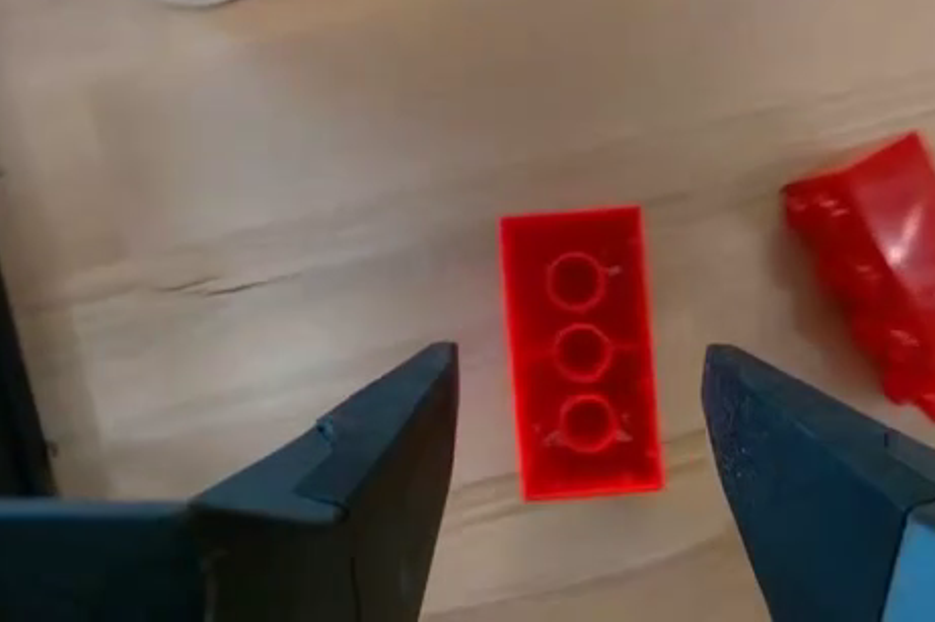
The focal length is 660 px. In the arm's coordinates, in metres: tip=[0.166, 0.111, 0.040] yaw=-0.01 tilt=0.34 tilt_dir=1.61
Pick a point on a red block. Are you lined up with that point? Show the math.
Red block: pixel (873, 213)
Where the gripper would land: (575, 331)
Offset right in the picture: about 0.060 m
Offset up in the picture: about 0.029 m
Picture right, in the arm's axes = (cos(yaw), sin(yaw)) = (cos(-0.01), sin(-0.01)) = (1.000, -0.010)
Picture up, in the arm's axes = (-sin(yaw), cos(yaw)) = (0.010, 1.000)
Move = offset right * picture right + offset up * picture up = 0.060 * (1.000, -0.010) + 0.029 * (0.010, 1.000) = (0.060, 0.028) m
New position = tip + move = (0.166, 0.111) + (0.060, 0.028) = (0.226, 0.139) m
Distance to move = sqrt(0.060^2 + 0.028^2) = 0.066 m
Lined up (within 0.02 m)? 0.066 >= 0.02, so no
